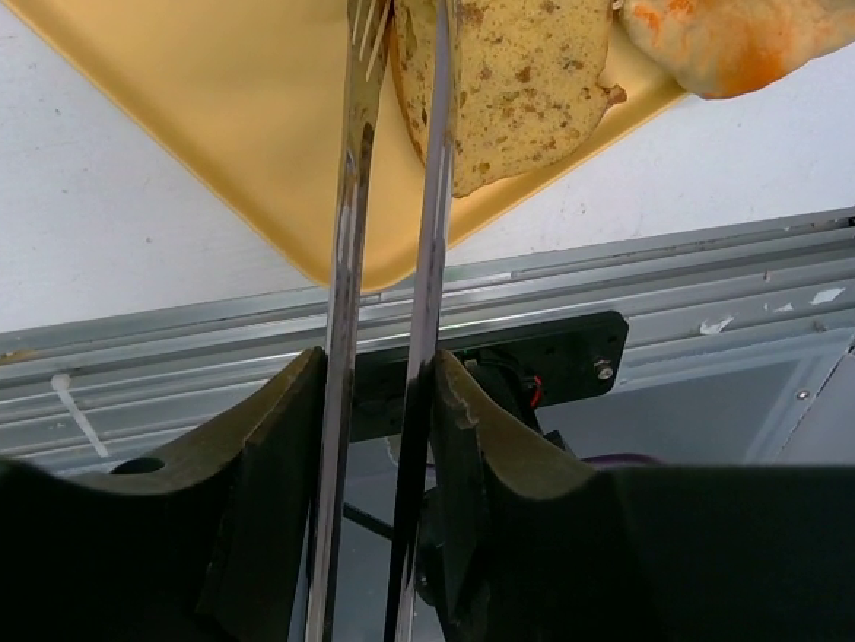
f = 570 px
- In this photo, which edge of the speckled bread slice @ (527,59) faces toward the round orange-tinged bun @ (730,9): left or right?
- right
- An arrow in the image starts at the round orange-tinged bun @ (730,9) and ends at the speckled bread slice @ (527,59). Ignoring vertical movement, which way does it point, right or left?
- left
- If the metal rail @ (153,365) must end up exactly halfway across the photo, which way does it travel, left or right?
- right
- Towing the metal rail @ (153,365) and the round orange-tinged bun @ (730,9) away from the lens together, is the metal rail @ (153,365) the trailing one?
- no
